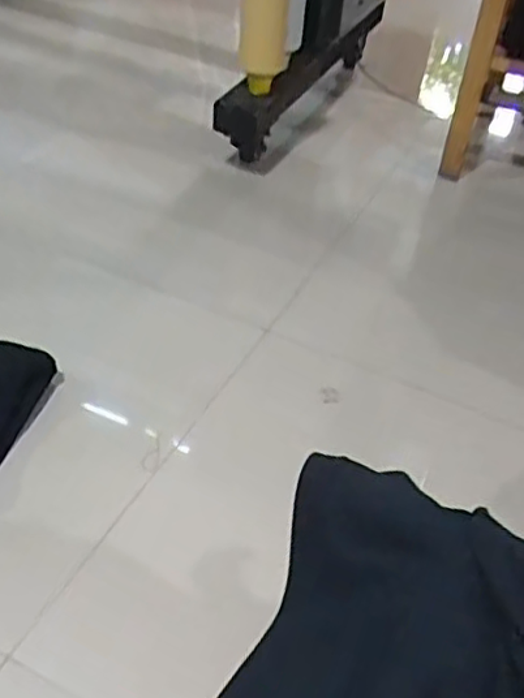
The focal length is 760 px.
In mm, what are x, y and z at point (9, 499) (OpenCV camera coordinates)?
(-313, 187, 930)

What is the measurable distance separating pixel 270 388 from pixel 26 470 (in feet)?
1.198

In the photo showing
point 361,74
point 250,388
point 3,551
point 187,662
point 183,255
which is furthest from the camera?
point 361,74

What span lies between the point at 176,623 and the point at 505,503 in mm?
515

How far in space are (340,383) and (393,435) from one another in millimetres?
106

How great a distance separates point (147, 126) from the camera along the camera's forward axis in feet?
5.487

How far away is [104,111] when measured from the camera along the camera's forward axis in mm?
1695

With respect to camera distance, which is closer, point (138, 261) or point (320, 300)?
point (320, 300)

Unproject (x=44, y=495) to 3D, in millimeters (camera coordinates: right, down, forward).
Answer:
(-274, 185, 948)

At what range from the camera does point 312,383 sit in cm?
111.0

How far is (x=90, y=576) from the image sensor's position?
0.825 metres

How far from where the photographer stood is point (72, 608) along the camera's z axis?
806 millimetres

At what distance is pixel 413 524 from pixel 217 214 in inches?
44.04

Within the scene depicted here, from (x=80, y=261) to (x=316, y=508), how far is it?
1.228m

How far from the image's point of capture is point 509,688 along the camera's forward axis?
11.65 inches

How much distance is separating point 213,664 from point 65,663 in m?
0.154

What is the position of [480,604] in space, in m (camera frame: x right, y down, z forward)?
(0.094, 0.110, 0.320)

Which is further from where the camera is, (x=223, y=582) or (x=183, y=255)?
(x=183, y=255)

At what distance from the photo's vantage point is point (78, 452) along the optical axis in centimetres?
97.8

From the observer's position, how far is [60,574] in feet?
2.715

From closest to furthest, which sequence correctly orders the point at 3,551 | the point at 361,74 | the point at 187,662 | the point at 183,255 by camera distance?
the point at 187,662
the point at 3,551
the point at 183,255
the point at 361,74

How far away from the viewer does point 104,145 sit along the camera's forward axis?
150.3cm

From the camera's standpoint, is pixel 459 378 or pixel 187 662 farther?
pixel 459 378
